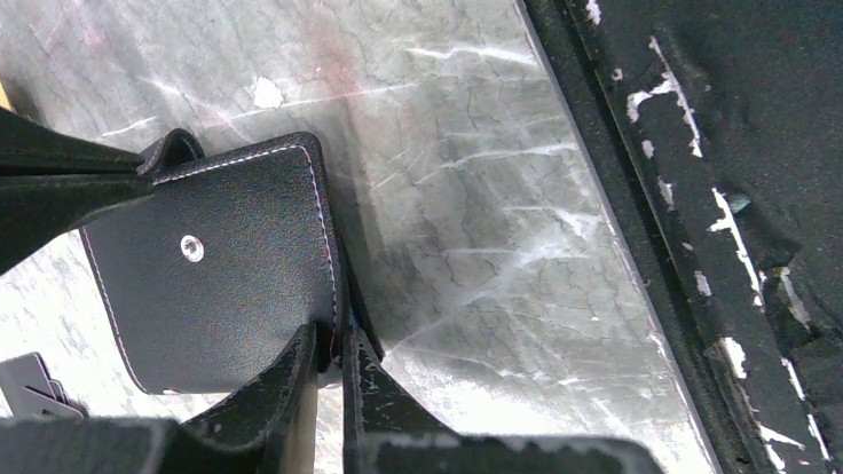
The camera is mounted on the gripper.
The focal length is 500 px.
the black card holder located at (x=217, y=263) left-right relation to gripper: left
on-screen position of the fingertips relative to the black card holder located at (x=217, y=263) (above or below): below
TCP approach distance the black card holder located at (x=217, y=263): 2 centimeters
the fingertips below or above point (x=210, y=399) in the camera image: above
